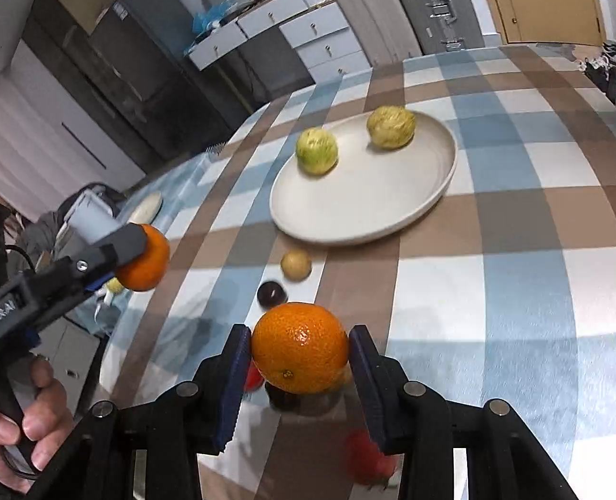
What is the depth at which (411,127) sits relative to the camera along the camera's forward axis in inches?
11.09

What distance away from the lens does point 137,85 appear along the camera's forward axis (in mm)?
1751

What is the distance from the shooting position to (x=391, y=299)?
0.211m

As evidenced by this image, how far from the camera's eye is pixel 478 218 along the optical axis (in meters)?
0.212

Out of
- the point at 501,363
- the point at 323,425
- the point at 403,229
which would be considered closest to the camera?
the point at 501,363

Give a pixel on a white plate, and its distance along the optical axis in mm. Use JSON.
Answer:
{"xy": [361, 200], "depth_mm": 284}

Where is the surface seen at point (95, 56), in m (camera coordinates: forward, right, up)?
(1.504, -1.699, 1.610)

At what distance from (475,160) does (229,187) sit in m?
0.360

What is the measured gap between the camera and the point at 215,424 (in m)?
0.064

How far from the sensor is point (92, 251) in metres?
0.087

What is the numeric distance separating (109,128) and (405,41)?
8.872 feet

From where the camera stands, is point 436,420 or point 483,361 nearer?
point 436,420

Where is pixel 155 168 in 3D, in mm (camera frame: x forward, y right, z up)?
(2654, -1570, 857)

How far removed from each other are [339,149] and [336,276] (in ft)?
0.592

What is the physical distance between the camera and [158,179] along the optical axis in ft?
3.653

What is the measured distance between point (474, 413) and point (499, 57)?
1.776 ft

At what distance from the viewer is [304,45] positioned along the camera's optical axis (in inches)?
57.72

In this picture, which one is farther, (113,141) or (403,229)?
(113,141)
